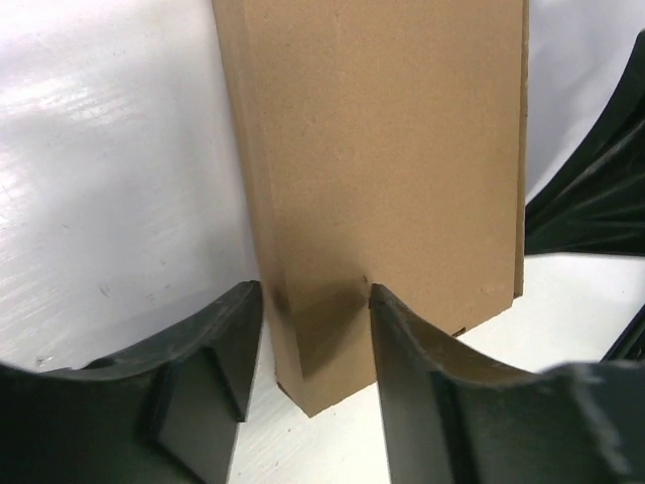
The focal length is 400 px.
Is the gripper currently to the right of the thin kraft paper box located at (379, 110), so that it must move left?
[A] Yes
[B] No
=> [B]
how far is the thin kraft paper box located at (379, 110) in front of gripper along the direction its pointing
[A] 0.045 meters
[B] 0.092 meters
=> [A]
